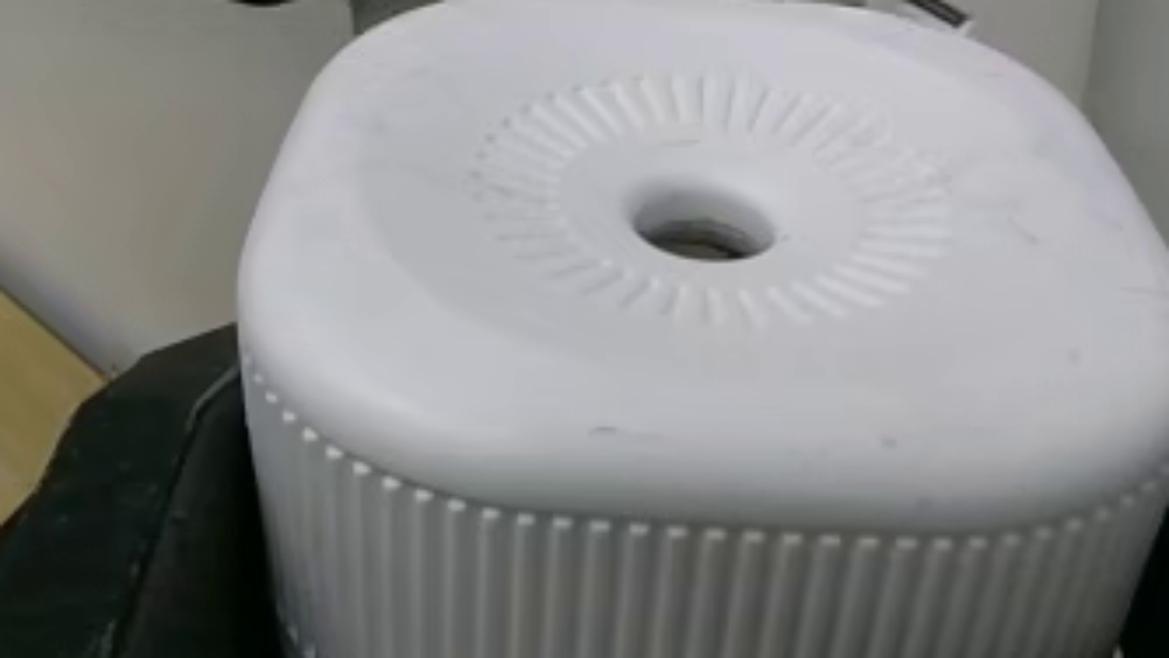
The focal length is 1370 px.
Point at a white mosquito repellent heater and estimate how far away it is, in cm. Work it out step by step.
Pixel: (726, 358)
Edges: (257, 446), (1165, 500)
Apparent size = √((1165 − 257)² + (500 − 446)²) = 910 px
Actual size ≈ 4.9 cm
Distance from the camera = focal length × actual size ÷ apparent size = 1370 × 4.9 ÷ 910 = 7.4 cm
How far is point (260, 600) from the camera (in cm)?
8.5
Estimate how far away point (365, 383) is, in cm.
6.8
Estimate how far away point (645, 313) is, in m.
0.074
